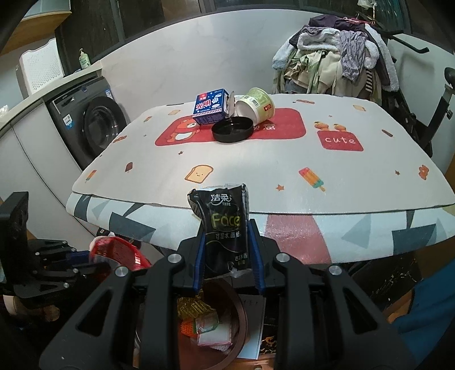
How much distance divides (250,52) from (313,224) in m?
1.240

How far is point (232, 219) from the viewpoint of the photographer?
0.114 metres

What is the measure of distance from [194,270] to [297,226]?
16.2 centimetres

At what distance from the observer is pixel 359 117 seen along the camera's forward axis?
35.9 cm

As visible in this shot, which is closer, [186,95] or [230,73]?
[230,73]

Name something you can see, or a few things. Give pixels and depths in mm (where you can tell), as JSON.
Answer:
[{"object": "dark front-loading washing machine", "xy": [95, 129], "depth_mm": 972}, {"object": "exercise bike", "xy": [438, 114]}, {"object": "soap bottle", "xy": [84, 59]}, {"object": "pale counter", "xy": [43, 94]}, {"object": "black tissue pack", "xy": [224, 228], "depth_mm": 111}, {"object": "cartoon-print cloth-covered table", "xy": [256, 171], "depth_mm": 280}]

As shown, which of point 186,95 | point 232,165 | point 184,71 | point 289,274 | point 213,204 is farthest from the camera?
point 186,95

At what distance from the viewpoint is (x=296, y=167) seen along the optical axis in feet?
0.878

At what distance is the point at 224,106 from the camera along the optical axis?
1.312ft

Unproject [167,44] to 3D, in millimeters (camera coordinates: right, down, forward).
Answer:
(-426, -965, 897)

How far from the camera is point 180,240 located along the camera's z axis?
0.221 meters

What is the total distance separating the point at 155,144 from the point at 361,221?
1.536 feet

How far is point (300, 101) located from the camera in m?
0.477

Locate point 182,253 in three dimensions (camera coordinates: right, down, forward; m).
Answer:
(-0.024, 0.038, 0.085)

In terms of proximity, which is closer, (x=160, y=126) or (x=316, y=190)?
(x=316, y=190)

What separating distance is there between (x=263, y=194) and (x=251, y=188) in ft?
0.071

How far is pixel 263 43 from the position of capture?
925 millimetres

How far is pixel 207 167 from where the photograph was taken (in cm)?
31.2
